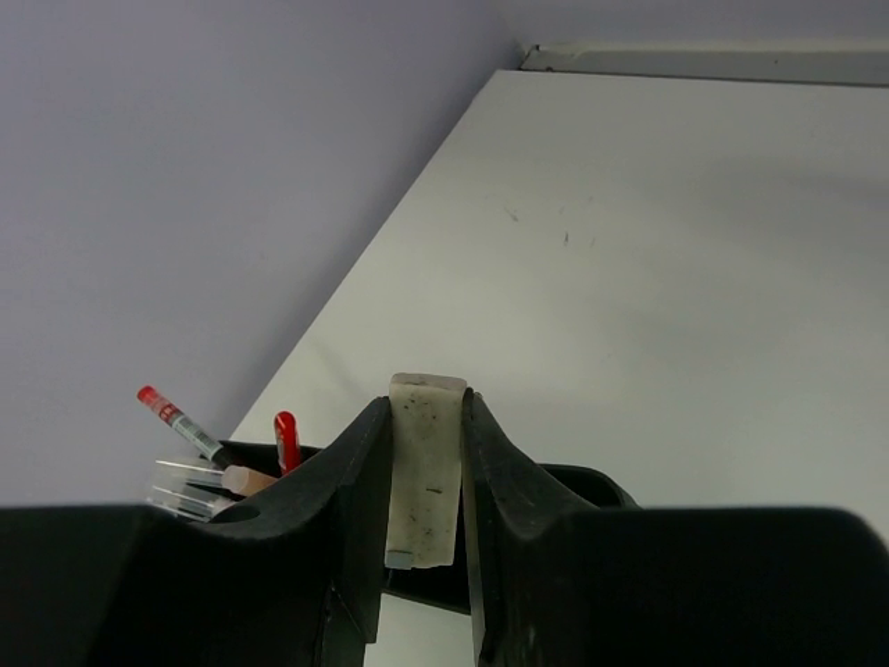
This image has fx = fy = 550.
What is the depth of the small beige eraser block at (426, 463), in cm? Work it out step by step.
Real size ≈ 5.4 cm
Endpoints: (424, 568), (428, 376)
Apparent size = √((428 - 424)² + (568 - 376)²) = 192 px
Distance from the camera = focal length · real size / apparent size = 550 · 5.4 / 192 = 15.5 cm
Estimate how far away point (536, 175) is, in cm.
39.9
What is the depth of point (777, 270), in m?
0.270
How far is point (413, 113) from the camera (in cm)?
47.8
